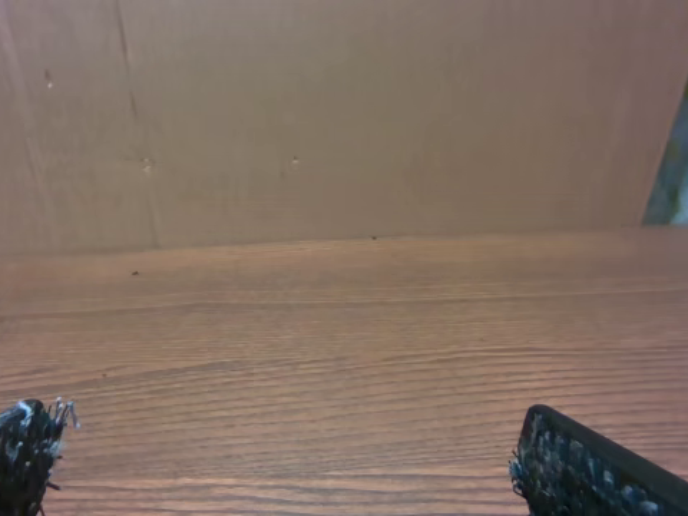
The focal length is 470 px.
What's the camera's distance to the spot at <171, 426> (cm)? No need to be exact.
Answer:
33 cm from the camera.
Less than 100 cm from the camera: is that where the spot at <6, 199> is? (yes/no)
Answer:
yes
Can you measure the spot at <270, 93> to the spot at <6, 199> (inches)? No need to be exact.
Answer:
About 15 in.
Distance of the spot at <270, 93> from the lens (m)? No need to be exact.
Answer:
The camera is 0.56 m from the spot at <270, 93>.
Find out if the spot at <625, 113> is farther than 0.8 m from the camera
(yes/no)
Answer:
no
